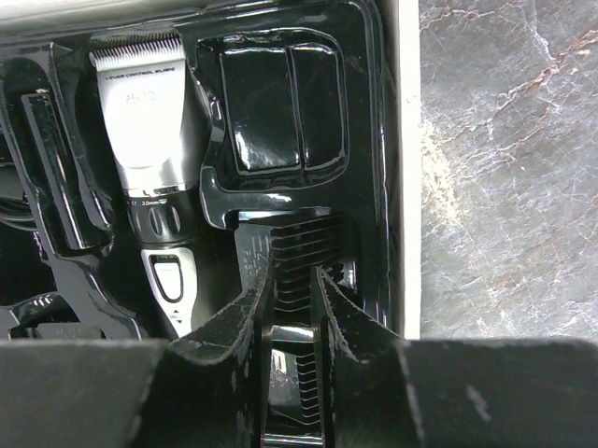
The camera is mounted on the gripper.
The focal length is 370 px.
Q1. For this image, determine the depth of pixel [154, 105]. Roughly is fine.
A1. 142 millimetres

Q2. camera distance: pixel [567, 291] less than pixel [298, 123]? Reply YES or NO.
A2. NO

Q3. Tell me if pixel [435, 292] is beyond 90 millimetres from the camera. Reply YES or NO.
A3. YES

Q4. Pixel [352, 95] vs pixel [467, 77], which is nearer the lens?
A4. pixel [352, 95]

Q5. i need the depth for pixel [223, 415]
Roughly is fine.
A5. 66 millimetres

